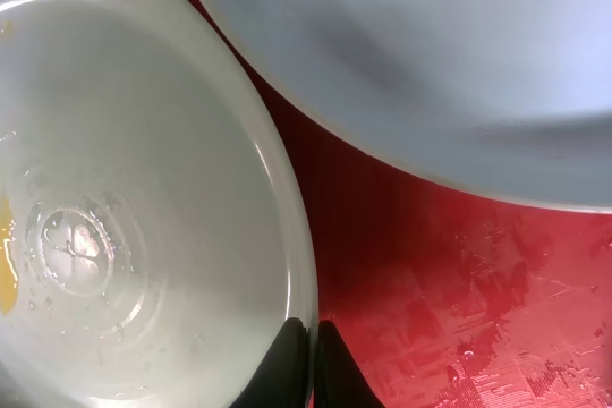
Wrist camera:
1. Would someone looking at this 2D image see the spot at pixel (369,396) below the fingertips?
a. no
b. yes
b
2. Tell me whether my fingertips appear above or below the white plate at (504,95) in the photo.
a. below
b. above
a
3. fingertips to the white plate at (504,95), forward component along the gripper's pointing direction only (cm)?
1.1cm.
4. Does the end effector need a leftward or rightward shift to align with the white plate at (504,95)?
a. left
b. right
b
